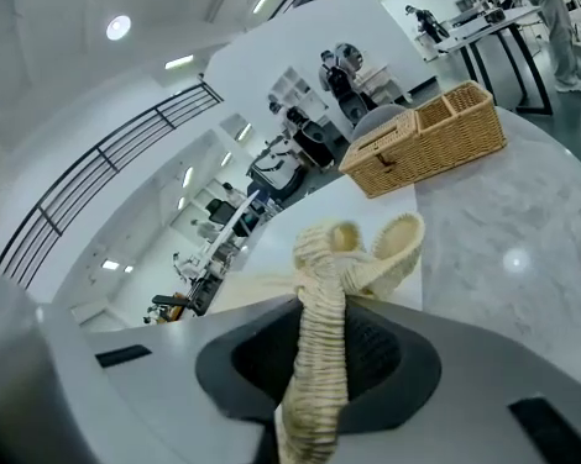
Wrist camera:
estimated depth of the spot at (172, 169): 3.97 metres
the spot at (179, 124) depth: 3.70 metres
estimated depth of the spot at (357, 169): 0.35 metres
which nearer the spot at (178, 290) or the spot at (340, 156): the spot at (340, 156)
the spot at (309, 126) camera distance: 2.81 metres
